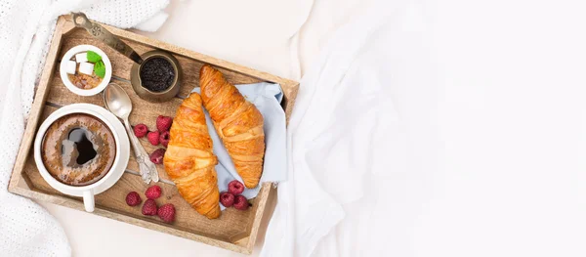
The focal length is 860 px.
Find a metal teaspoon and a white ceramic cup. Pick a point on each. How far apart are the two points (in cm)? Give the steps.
Metal teaspoon: at (123, 112), depth ≈ 108.5 cm
White ceramic cup: at (110, 173), depth ≈ 104.1 cm
Gap across the image ≈ 7.4 cm
Depth gap = 108.5 - 104.1 = 4.4 cm
Total distance = sqrt(gap across the image^2 + depth gap^2) = sqrt(7.4^2 + 4.4^2) = 8.6 cm
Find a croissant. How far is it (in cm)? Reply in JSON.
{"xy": [193, 158], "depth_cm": 106.3}
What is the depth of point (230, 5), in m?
1.15
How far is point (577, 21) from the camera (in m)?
0.98
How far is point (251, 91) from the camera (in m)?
1.11
